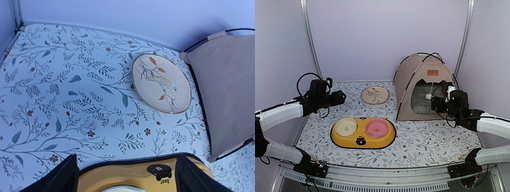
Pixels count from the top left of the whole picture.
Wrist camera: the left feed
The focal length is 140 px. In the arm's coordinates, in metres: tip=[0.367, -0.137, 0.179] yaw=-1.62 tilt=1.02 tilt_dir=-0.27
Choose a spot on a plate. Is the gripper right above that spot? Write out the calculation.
Plate: pixel (161, 83)
Where the gripper would land: (96, 165)
Gap right in the image ≈ 0.161 m
Gap up in the image ≈ 0.214 m
Image right, in the arm's axes = (cos(yaw), sin(yaw)) = (cos(-1.62), sin(-1.62)) = (-0.049, -0.999)
Image up, in the arm's axes = (-sin(yaw), cos(yaw)) = (0.999, -0.049)
Move = gap right * image right + gap up * image up = 0.161 * (-0.049, -0.999) + 0.214 * (0.999, -0.049) = (0.206, -0.171) m
Target = tip + move = (0.367, -0.137) + (0.206, -0.171) = (0.573, -0.308) m
Length of the move = sqrt(0.206^2 + (-0.171)^2) = 0.268 m
Lined up (within 0.02 m)? 0.268 >= 0.02, so no
